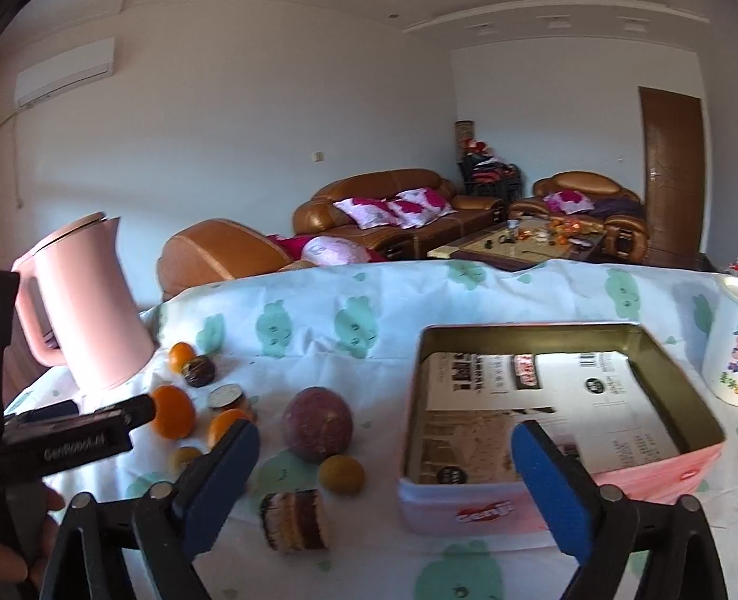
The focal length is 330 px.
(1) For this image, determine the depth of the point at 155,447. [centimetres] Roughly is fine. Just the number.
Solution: 21
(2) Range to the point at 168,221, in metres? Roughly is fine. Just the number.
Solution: 1.94
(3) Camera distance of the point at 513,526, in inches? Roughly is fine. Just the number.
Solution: 5
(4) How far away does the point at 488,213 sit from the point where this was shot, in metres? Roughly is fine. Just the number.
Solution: 3.12
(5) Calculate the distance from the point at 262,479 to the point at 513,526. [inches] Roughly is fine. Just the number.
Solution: 6
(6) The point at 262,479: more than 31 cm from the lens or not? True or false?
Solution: False
